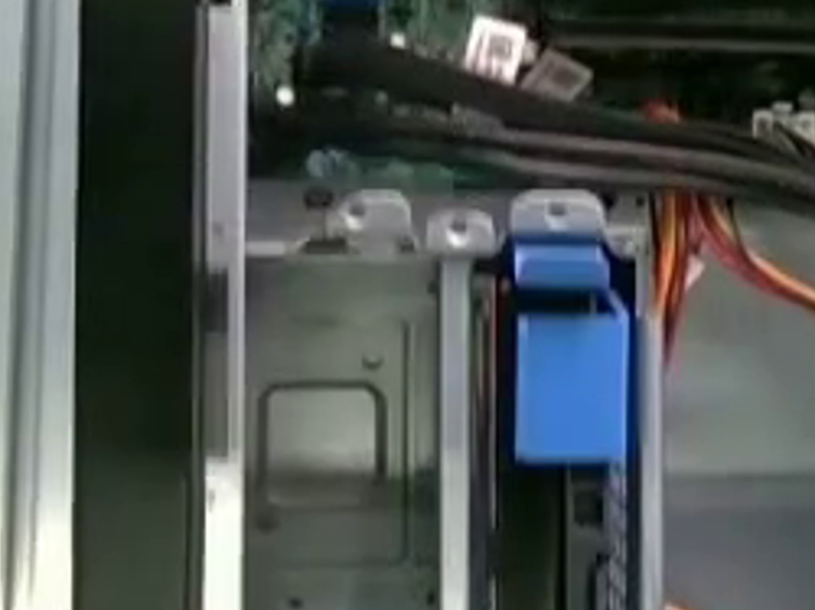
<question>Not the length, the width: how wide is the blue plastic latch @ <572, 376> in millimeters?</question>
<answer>About 21 mm</answer>
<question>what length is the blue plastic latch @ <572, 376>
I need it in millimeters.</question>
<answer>About 40 mm</answer>
